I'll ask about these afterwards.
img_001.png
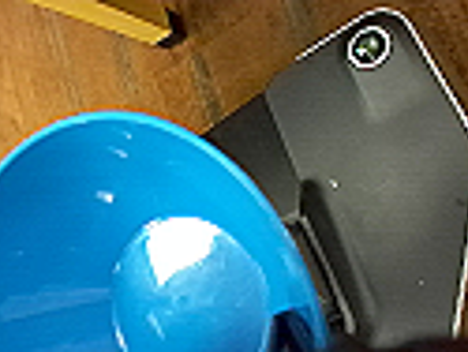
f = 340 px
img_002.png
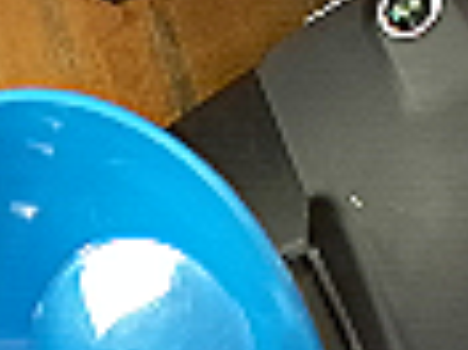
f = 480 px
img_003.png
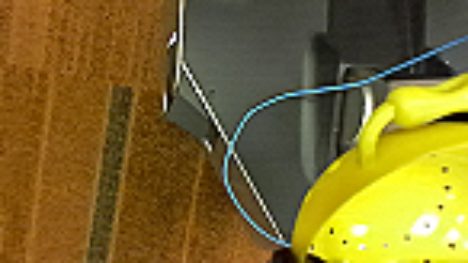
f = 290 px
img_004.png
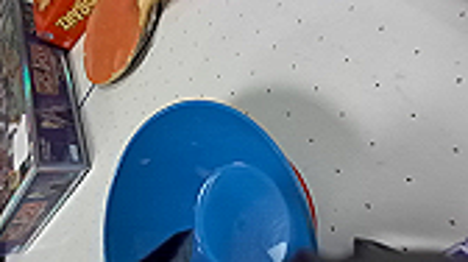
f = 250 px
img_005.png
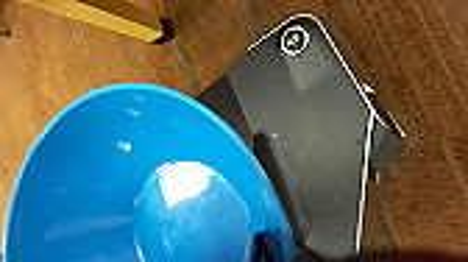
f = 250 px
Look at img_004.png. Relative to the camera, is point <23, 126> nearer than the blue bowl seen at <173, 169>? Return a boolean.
False
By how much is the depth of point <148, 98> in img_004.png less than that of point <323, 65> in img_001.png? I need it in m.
0.205 m.
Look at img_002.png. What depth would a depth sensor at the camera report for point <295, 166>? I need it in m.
0.521 m.
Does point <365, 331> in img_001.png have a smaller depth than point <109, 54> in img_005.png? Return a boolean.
True
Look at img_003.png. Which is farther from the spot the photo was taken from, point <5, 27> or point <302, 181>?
Point <5, 27>.
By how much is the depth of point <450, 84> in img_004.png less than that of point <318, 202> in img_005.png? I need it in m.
0.342 m.
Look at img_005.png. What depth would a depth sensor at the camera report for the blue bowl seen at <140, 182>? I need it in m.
0.194 m.
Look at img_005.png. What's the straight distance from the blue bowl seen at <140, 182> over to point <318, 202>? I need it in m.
0.374 m.
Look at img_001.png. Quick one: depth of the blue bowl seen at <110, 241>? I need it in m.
0.189 m.
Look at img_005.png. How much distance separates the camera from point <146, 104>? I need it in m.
0.147 m.
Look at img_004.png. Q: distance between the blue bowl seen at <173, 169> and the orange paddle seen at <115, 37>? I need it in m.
0.215 m.
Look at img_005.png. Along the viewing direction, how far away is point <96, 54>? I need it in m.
1.361 m.
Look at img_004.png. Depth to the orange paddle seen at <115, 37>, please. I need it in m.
0.315 m.
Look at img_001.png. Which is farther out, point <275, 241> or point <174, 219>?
Point <174, 219>.
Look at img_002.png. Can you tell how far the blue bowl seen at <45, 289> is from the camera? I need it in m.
0.183 m.
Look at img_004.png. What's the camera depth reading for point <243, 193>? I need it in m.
0.180 m.
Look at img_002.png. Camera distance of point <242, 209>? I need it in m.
0.123 m.
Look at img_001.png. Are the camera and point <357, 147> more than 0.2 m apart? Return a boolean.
True
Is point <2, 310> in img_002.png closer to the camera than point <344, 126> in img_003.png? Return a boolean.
True
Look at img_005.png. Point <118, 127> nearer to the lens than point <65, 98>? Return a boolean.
True
